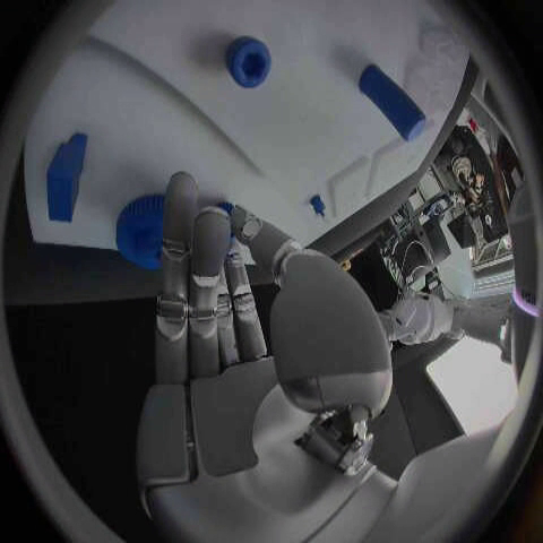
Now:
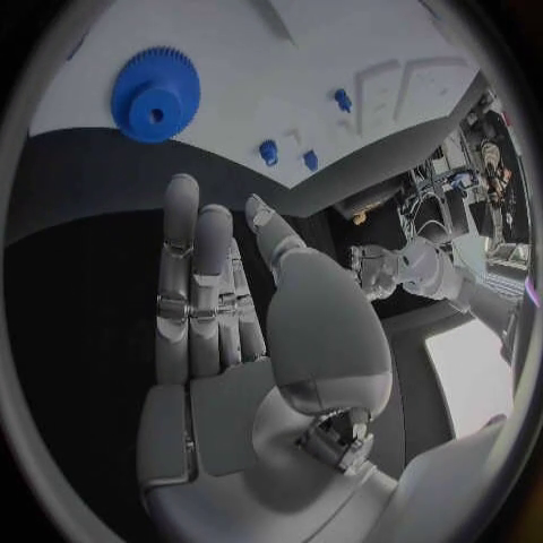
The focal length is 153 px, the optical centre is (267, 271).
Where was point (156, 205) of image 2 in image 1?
[154, 295]
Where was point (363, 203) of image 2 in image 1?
[347, 254]
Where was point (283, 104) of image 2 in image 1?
[264, 219]
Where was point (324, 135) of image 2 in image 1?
[302, 228]
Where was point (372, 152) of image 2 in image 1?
[348, 222]
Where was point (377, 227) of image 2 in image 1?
[362, 272]
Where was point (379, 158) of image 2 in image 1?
[355, 224]
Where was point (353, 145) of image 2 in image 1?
[330, 225]
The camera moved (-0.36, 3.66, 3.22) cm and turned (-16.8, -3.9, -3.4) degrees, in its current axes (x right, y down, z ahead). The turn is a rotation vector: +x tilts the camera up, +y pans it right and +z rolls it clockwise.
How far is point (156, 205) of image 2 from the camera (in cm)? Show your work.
Same point in image 1: (154, 295)
Lens distortion: too large to triangulate
Depth ≈ 18.6 cm
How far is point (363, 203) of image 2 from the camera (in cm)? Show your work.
Same point in image 1: (347, 254)
Lens distortion: too large to triangulate
Depth ≈ 115.9 cm
